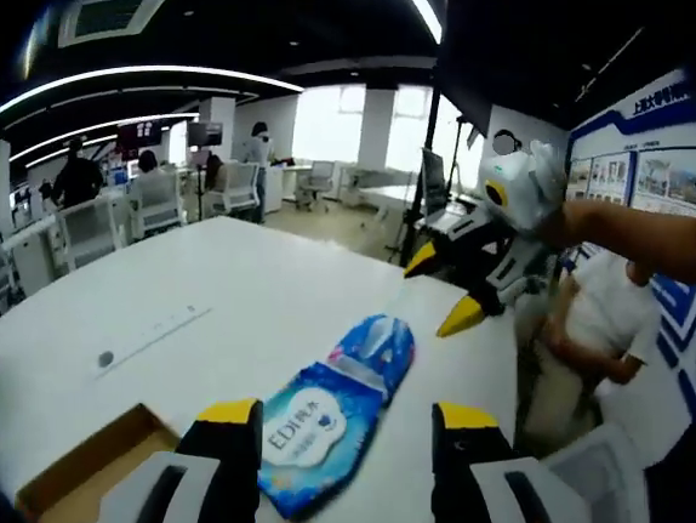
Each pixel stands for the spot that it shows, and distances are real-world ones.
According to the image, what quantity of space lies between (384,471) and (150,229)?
8.450ft

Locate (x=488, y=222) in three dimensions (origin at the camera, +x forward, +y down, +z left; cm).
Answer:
(24.0, -4.3, -14.7)

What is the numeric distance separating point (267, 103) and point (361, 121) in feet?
7.739

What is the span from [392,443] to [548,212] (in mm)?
300

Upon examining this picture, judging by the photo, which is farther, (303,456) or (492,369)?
(492,369)

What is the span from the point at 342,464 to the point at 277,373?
0.177 metres

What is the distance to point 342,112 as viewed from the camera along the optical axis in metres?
4.278

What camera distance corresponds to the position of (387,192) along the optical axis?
2.290m

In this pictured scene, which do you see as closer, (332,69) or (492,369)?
(492,369)

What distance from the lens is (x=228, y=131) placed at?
4.746 metres

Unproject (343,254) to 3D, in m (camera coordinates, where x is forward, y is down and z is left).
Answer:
(0.772, -0.022, 0.013)

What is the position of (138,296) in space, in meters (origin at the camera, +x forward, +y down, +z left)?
(0.446, 0.069, 0.488)

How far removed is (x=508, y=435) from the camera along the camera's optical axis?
0.803ft

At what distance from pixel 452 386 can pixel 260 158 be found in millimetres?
3281

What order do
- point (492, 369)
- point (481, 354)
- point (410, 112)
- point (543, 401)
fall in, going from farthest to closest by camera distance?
1. point (410, 112)
2. point (543, 401)
3. point (481, 354)
4. point (492, 369)

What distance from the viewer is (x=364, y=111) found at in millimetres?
4112

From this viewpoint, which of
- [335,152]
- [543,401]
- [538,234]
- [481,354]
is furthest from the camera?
[335,152]

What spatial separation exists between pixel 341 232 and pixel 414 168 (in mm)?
1927

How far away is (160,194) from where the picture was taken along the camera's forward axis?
72.29 inches

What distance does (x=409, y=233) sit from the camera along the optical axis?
3.147 ft

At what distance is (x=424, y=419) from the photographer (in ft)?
0.929

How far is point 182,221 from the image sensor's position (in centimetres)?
213.5

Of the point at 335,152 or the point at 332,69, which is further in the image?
the point at 335,152
